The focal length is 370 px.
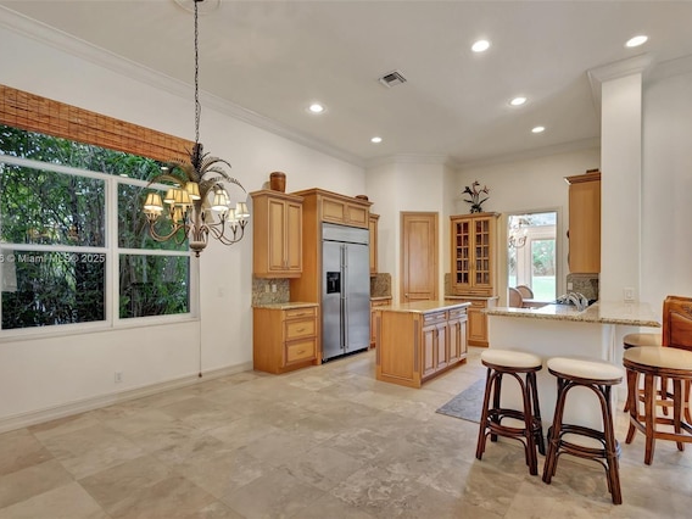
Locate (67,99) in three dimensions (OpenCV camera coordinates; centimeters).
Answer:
(-259, -149, 338)

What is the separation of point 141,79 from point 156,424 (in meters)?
3.46

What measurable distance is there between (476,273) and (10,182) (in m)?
6.44

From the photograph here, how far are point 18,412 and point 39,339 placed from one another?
61 centimetres

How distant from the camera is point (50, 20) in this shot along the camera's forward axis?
3093 mm

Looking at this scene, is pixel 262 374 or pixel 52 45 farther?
pixel 262 374

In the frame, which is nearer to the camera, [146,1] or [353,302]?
[146,1]

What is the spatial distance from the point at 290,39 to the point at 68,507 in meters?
3.80

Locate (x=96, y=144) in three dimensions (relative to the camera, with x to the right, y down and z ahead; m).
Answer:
(-2.42, -1.12, 3.54)

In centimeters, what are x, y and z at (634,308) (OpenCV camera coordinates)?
(236, 40, 307)

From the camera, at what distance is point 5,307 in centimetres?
310

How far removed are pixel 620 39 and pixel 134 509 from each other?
203 inches

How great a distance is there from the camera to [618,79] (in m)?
3.83

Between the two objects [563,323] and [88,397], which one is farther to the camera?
[88,397]

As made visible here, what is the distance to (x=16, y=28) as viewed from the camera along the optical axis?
3078 millimetres

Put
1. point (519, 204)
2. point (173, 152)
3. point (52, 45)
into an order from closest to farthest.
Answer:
1. point (52, 45)
2. point (173, 152)
3. point (519, 204)

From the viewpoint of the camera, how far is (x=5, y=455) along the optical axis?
2.64m

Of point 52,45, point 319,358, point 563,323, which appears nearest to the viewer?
point 563,323

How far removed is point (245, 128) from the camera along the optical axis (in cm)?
497

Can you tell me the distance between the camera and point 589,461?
2.59 metres

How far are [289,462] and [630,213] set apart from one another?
386cm

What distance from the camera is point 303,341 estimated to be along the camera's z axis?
16.4 feet

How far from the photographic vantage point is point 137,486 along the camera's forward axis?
2.27 m
